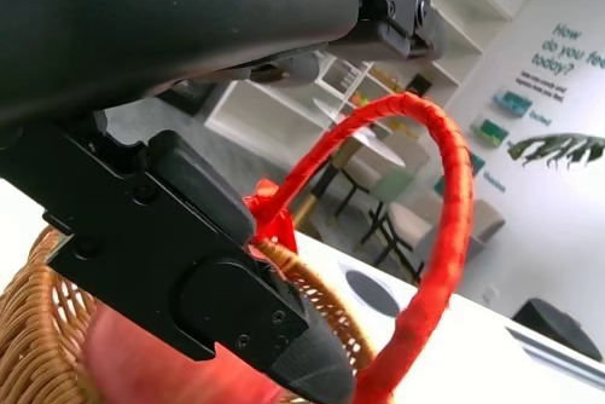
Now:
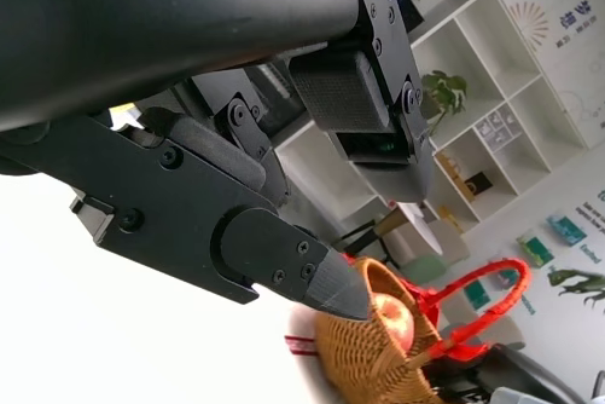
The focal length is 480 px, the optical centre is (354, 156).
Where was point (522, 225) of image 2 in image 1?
[471, 112]
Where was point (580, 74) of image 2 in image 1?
out of view
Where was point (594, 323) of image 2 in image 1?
[560, 180]
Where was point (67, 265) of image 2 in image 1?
out of view
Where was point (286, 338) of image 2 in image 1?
hidden
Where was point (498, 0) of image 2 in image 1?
out of view
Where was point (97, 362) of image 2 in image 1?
out of view
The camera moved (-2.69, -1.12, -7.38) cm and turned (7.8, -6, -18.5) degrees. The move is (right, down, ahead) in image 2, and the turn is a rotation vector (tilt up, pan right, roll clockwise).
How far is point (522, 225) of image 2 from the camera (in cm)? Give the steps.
Same point in image 1: (471, 112)
Lens distortion: small
With the camera's turn undone = (471, 112) rotated by (-7.8, 6, 18.5) degrees = (523, 225)
Parallax in x = 523 − 522 = 1 px, too small to triangulate
Depth ≈ 384.6 cm
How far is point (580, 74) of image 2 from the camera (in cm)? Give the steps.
Same point in image 1: out of view, so can't triangulate
Depth ≈ 384.9 cm
